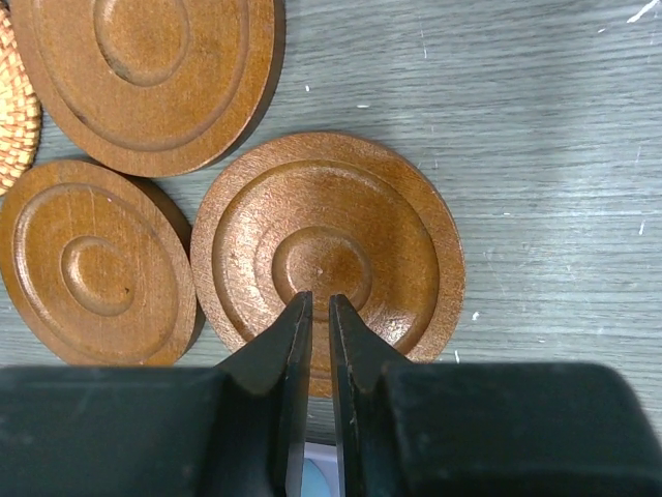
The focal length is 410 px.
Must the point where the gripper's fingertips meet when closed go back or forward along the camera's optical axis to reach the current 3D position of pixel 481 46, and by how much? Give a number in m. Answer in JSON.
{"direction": "back", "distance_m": 0.018}

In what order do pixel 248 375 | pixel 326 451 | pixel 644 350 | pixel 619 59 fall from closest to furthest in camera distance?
1. pixel 248 375
2. pixel 619 59
3. pixel 644 350
4. pixel 326 451

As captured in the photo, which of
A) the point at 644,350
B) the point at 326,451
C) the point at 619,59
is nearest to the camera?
the point at 619,59

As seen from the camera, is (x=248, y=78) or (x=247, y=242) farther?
(x=247, y=242)

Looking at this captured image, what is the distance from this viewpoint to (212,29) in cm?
14.2

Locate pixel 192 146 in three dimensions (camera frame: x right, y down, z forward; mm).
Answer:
(-50, -41, 154)

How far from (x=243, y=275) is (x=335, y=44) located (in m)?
0.094

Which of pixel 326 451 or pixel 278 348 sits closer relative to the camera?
pixel 278 348

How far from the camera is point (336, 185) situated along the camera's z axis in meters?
0.146

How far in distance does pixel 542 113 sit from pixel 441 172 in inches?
1.45

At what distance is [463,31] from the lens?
0.131 meters

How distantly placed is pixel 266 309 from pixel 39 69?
0.133m

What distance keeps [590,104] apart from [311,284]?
0.114 metres

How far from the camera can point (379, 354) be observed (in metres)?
0.087

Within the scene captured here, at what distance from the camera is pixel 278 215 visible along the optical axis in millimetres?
156

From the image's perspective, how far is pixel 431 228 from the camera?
14.2 centimetres

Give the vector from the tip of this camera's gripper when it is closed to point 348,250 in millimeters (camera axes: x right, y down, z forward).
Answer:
(11, -19, 7)

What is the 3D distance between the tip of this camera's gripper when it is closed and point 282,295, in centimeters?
2.4

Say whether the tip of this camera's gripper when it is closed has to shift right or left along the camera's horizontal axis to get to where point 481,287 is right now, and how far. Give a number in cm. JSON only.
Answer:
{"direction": "right", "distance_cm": 6.2}

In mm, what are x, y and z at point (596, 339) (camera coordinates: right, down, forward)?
(101, 32, 150)

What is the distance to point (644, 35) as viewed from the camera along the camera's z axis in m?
0.120

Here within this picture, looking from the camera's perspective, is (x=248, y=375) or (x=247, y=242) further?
(x=247, y=242)

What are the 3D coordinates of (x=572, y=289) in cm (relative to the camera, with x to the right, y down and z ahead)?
(9.0, 1.3, 14.7)

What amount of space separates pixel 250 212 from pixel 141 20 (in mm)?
83

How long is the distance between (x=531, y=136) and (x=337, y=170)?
6.6 cm

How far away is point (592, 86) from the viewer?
5.00 inches

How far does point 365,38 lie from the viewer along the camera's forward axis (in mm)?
139
